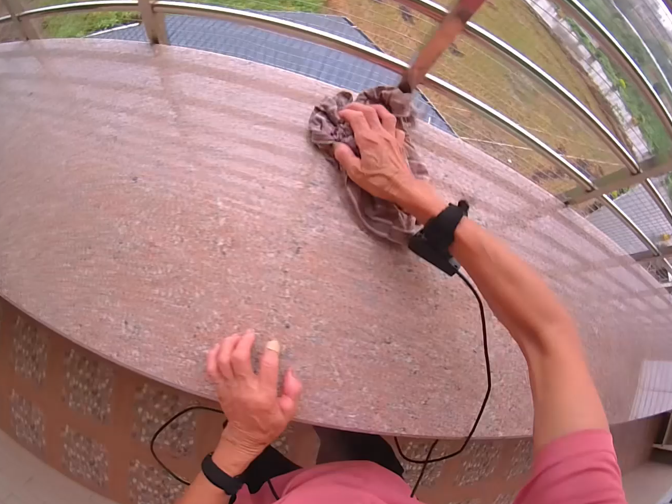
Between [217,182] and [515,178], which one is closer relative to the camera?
[217,182]

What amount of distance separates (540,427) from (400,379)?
0.726 feet

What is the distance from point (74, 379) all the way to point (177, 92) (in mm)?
1135

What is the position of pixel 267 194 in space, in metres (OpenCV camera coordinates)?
(-0.086, -0.072, 0.389)

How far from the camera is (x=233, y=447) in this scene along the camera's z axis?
1.025 ft

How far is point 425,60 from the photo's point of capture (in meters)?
0.354

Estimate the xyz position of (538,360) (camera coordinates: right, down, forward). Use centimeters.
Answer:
(18.1, 9.7, 23.1)

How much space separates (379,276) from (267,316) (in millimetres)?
148

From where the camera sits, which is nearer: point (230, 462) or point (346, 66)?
point (230, 462)

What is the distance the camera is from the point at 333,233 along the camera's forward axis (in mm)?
398

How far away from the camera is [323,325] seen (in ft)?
1.236

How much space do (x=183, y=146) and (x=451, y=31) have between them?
0.365 meters

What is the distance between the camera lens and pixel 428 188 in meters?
0.358

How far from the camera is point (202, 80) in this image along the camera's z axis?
1.290ft

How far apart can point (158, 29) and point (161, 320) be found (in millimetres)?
445

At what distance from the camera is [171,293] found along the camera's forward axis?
1.120ft

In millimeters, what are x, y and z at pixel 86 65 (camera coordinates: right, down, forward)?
(-431, -320, 346)

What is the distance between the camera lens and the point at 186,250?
0.354 metres

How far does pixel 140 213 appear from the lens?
0.347 metres

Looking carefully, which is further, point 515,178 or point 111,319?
point 515,178

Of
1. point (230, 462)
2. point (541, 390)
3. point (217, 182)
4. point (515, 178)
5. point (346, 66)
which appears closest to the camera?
point (541, 390)

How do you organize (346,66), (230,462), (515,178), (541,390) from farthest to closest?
(515,178)
(346,66)
(230,462)
(541,390)

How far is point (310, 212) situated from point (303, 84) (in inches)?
8.14
